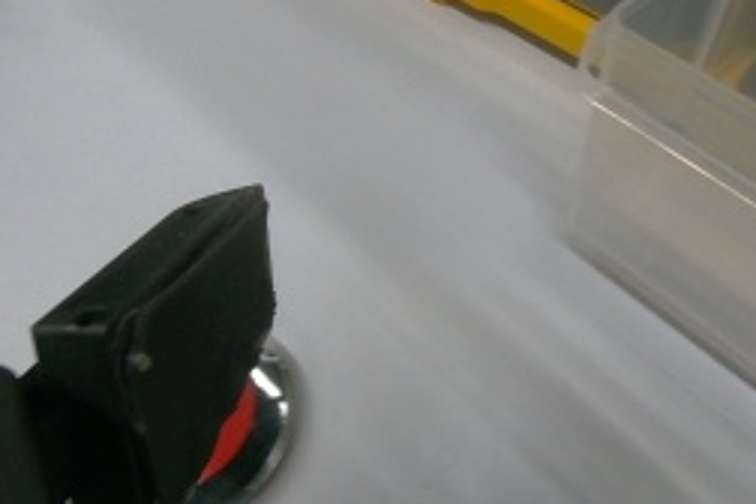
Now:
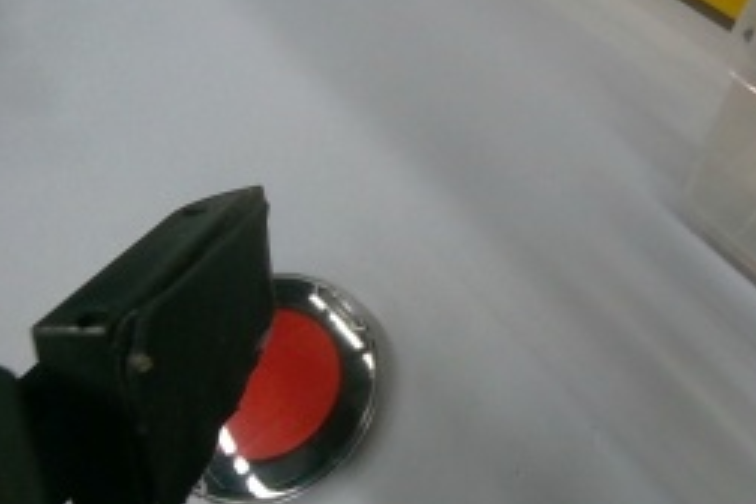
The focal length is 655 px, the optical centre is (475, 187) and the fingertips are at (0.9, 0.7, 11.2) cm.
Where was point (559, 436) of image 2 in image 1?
[468, 449]
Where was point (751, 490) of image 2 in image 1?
[650, 486]
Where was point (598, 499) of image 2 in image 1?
out of view
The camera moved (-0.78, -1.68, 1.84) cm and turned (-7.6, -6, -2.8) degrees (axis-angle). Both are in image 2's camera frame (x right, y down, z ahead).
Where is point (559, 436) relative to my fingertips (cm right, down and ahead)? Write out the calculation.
In image 1: (468, 449)
Lens distortion: small
Without the rotation = (468, 449) rotated by (7.6, 6, 2.8) degrees = (525, 354)
Parallax in y = 354 − 436 = -82 px
Pixels from centre = 354 − 187 = 167 px
Depth = (focal length × move down − pixels from centre × move ahead) ÷ parallax = (655 × (-1.68) − 167 × 1.84) ÷ (-82) = (-1100.4 − 307.28) ÷ (-82) = -1407.68 ÷ (-82) = 17.2 cm
Right of the camera = (x − centre x) × depth ÷ focal length = (559 − 475) × 17.2 ÷ 655 = 2.2 cm
Down from the camera = (y − centre y) × depth ÷ focal length = (436 − 187) × 17.2 ÷ 655 = 6.5 cm
From the fingertips = (right, down, depth) − fingertips = (2.2, 6.5, 17.2) − (0.9, 0.7, 11.2) = (1.3, 5.8, 6.0) cm
Would the fingertips close on that exact spot? no
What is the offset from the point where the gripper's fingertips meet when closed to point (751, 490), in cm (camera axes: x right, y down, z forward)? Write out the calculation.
In image 1: (650, 486)
Lens distortion: small
Without the rotation = (650, 486) rotated by (7.6, 6, 2.8) degrees = (702, 404)
Parallax in y = 404 − 490 = -86 px
Pixels from centre = 404 − 187 = 217 px
Depth = (focal length × move down − pixels from centre × move ahead) ÷ parallax = (655 × (-1.68) − 217 × 1.84) ÷ (-86) = (-1100.4 − 399.28) ÷ (-86) = -1499.68 ÷ (-86) = 17.4 cm
Right of the camera = (x − centre x) × depth ÷ focal length = (751 − 475) × 17.4 ÷ 655 = 7.3 cm
Down from the camera = (y − centre y) × depth ÷ focal length = (490 − 187) × 17.4 ÷ 655 = 8.0 cm
From the fingertips = (right, down, depth) − fingertips = (7.3, 8.0, 17.4) − (0.9, 0.7, 11.2) = (6.4, 7.3, 6.2) cm
Would the fingertips close on that exact spot? no
